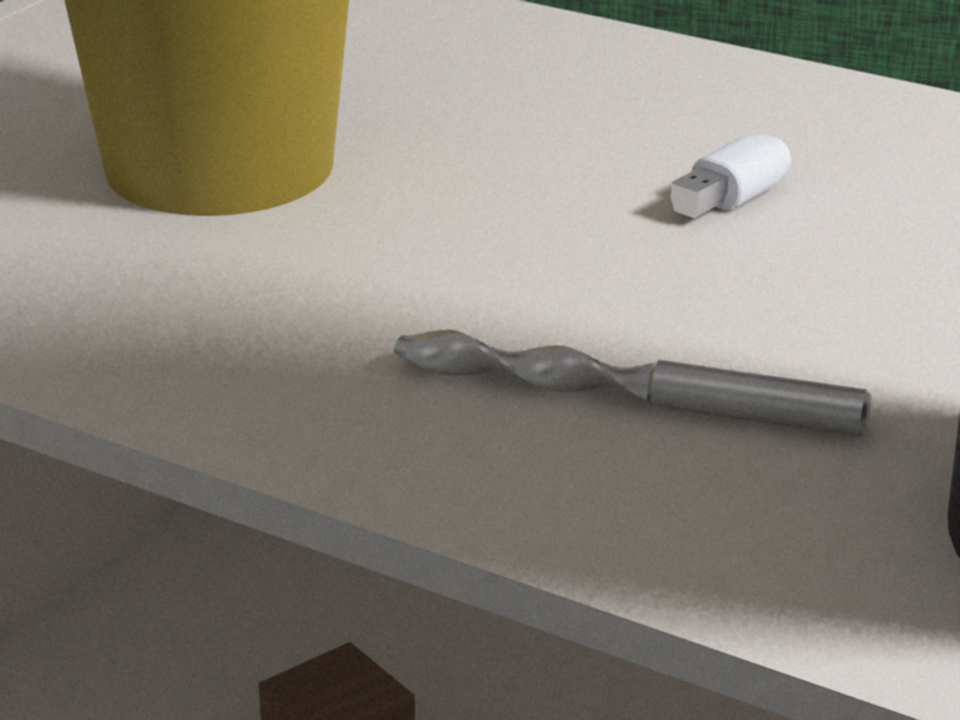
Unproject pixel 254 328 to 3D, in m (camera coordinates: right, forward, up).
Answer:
(-0.049, 0.487, 0.007)

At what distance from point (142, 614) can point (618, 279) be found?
0.289m

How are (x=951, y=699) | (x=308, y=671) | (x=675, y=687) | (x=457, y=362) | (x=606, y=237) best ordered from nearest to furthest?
(x=951, y=699) → (x=457, y=362) → (x=606, y=237) → (x=308, y=671) → (x=675, y=687)

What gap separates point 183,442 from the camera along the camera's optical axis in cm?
44.6

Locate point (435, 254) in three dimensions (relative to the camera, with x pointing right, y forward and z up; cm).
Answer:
(-1.0, 51.8, 2.4)

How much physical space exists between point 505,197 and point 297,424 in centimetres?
11.4

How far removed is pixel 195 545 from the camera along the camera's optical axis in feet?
2.533

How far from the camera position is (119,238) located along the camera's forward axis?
0.526m

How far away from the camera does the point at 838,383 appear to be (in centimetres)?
46.6

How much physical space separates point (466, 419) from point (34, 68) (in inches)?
8.73

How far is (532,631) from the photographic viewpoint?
729 mm

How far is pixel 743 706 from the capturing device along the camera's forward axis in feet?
2.279

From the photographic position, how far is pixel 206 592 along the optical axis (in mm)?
748

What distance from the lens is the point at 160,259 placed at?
51.6 centimetres

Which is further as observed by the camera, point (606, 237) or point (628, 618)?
point (606, 237)

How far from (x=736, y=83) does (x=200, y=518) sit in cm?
27.7

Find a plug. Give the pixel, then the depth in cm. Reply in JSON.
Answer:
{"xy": [731, 175], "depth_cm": 53.1}

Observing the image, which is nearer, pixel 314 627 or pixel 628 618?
pixel 628 618
